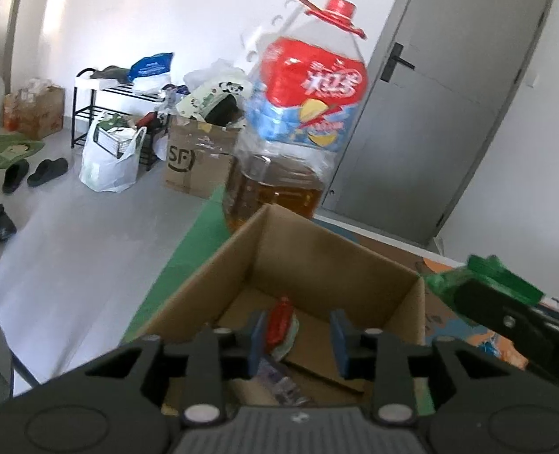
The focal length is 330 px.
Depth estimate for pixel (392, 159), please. Approx. 186.9 centimeters
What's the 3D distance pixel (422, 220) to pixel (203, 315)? Approx. 208.9 centimeters
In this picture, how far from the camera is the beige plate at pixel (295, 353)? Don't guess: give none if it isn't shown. none
